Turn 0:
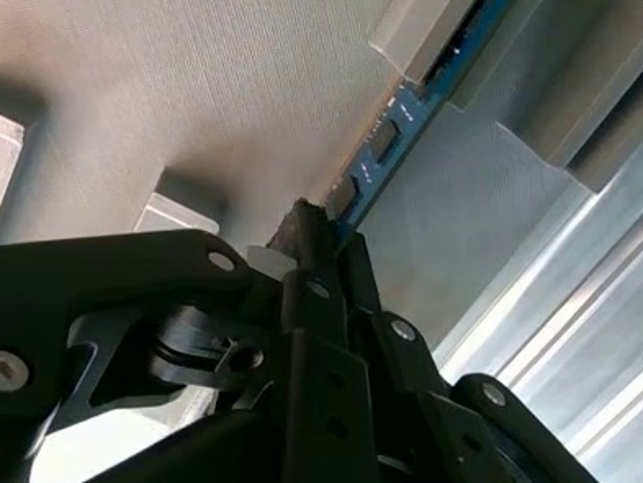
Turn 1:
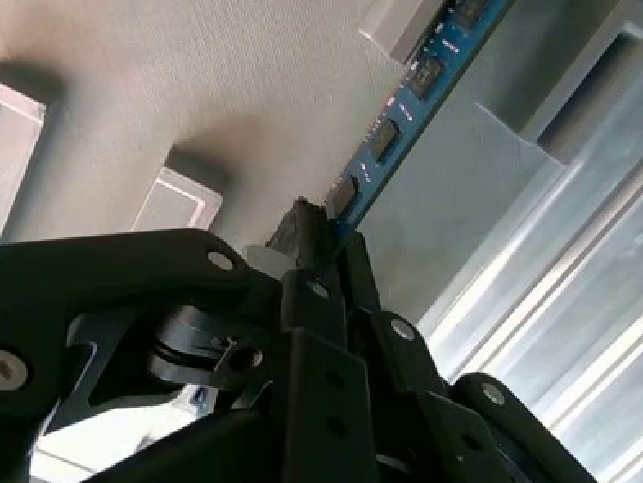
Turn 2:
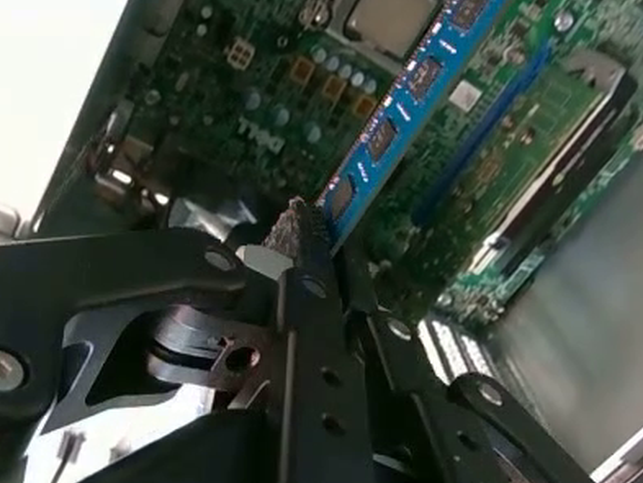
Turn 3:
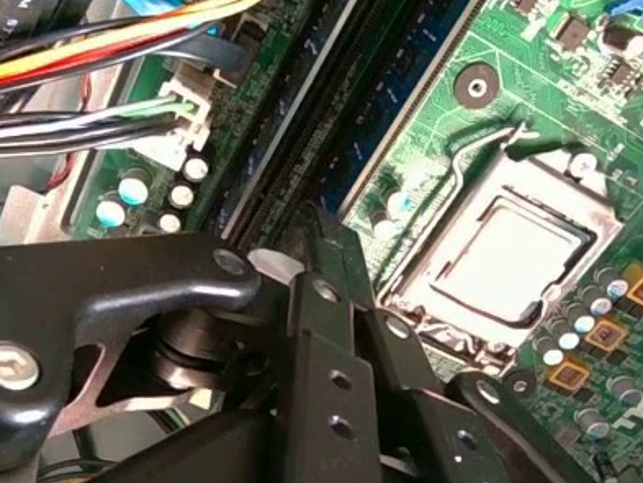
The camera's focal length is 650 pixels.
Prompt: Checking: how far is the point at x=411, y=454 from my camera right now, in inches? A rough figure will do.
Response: It's 4 inches away.

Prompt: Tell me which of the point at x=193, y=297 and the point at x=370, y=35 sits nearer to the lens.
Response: The point at x=193, y=297 sits closer.

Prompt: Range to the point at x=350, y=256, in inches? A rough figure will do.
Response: About 6 inches.

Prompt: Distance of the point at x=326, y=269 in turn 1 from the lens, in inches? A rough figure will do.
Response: Roughly 5 inches.

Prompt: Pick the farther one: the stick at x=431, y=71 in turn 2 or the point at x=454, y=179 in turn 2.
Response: The more distant is the point at x=454, y=179 in turn 2.

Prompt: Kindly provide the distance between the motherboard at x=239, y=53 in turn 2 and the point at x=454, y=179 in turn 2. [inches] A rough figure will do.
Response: It's about 5 inches.

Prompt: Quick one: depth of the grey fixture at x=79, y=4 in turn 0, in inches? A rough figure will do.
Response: Depth: 5 inches.

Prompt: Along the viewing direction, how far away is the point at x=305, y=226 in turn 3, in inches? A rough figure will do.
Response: Around 6 inches.

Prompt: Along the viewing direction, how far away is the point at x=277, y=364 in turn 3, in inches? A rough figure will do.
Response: Estimated at 4 inches.

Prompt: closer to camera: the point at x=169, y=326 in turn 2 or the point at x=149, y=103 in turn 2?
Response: Should be the point at x=169, y=326 in turn 2.

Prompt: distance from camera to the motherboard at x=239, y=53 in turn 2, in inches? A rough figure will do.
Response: Looks like 12 inches.

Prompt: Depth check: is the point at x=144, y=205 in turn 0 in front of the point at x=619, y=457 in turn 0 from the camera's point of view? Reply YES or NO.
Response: YES

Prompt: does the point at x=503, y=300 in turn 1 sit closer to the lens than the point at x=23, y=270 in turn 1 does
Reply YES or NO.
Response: NO

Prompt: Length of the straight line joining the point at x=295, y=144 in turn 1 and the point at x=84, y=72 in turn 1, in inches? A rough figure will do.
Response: Straight line: 2 inches.

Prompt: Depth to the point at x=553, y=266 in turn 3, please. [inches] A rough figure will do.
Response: It's roughly 8 inches from the lens.

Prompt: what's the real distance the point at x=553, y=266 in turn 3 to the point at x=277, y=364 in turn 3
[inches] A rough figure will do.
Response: It's about 5 inches.

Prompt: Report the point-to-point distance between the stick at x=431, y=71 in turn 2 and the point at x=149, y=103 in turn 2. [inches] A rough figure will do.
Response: approx 8 inches

